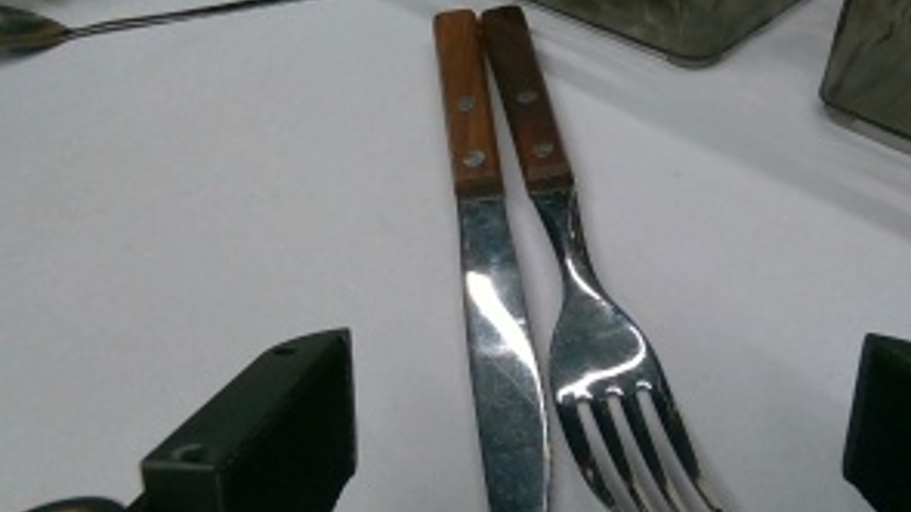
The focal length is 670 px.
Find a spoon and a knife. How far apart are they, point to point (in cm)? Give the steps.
Spoon: at (4, 26), depth: about 27.3 cm
Knife: at (504, 380), depth: about 14.5 cm
Gap in the image plane: about 24.9 cm
Depth gap = 27.3 - 14.5 = 12.8 cm
Total distance = sqrt(gap in the image plane^2 + depth gap^2) = sqrt(24.9^2 + 12.8^2) = 28.0 cm
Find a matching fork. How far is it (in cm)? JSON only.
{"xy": [603, 368], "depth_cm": 14.6}
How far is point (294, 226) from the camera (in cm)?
18.8
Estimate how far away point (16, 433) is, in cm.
15.2
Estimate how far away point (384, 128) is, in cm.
21.6
